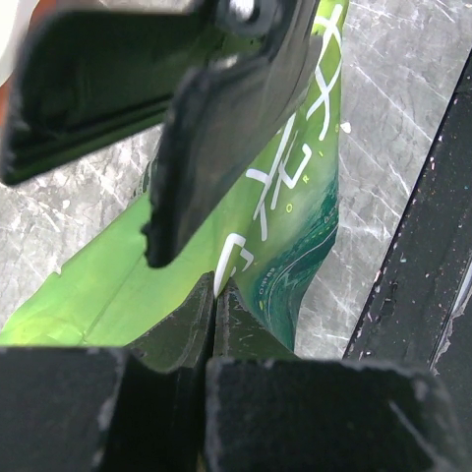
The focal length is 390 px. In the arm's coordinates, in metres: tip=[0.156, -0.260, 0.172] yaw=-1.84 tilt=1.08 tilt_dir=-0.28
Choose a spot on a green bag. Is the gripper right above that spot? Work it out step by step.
Green bag: pixel (268, 236)
Going straight down, the gripper lands at: (224, 300)
Error right in the image ≈ 0.020 m
Error up in the image ≈ 0.021 m
Image right, in the arm's axes = (cos(yaw), sin(yaw)) = (cos(-1.84), sin(-1.84)) = (-0.266, -0.964)
Image up, in the arm's axes = (-sin(yaw), cos(yaw)) = (0.964, -0.266)
Move = error right · image right + error up · image up = 0.020 · (-0.266, -0.964) + 0.021 · (0.964, -0.266) = (0.015, -0.025) m
New position = tip + move = (0.156, -0.260) + (0.015, -0.025) = (0.171, -0.285) m
Length of the move = √(0.015² + (-0.025)²) = 0.029 m
Lined up (within 0.02 m)? 0.029 ≥ 0.02, so no
